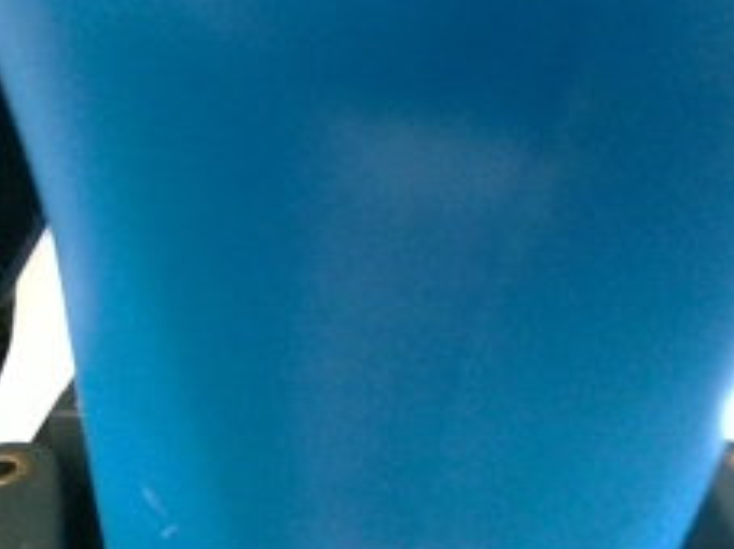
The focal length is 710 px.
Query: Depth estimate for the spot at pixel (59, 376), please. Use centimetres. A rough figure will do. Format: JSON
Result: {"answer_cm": 29}
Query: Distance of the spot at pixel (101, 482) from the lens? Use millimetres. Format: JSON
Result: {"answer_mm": 64}
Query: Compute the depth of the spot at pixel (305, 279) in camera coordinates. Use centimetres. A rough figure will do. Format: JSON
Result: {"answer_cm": 5}
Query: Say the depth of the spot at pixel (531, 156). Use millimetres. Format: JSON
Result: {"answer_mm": 43}
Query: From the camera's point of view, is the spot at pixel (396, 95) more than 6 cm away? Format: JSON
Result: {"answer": false}
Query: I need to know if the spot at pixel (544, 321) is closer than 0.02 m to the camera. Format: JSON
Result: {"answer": false}
